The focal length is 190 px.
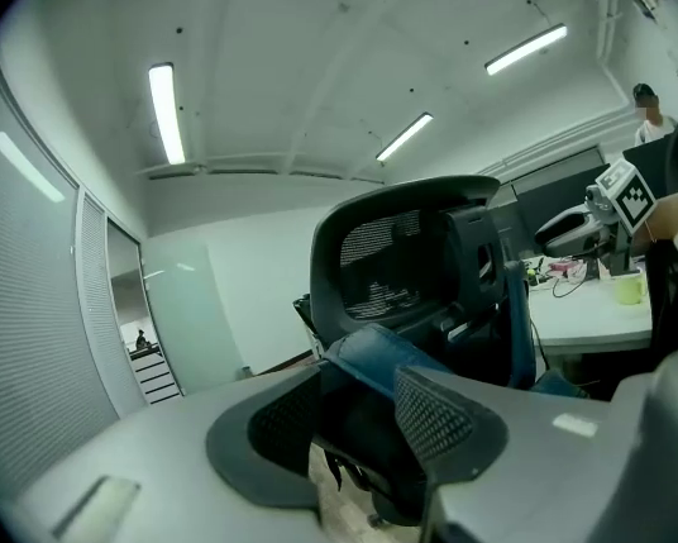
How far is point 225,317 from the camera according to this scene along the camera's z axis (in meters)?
2.453

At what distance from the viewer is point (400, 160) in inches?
146.37

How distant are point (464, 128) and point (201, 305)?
4.948 metres

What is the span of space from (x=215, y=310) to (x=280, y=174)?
2.514 m

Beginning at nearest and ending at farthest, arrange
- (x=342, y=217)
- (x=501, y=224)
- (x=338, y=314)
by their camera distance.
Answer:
(x=342, y=217), (x=338, y=314), (x=501, y=224)

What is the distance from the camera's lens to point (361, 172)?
4.078 meters

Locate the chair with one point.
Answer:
(395,261)

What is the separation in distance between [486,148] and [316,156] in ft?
9.790

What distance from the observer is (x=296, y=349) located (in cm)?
284.0

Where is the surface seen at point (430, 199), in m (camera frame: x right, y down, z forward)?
(0.092, -0.074, 0.174)

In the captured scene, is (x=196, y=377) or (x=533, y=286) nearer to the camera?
(x=533, y=286)

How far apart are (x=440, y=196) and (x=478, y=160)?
147.35 inches

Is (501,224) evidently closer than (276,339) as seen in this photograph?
Yes

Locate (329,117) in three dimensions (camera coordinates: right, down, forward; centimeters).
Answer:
(-18.2, -224.2, 236.2)

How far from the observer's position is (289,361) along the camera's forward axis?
2.711m

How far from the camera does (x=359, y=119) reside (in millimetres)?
2519

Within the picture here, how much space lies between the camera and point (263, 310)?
272.0cm

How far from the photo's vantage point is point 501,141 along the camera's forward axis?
2.092 m
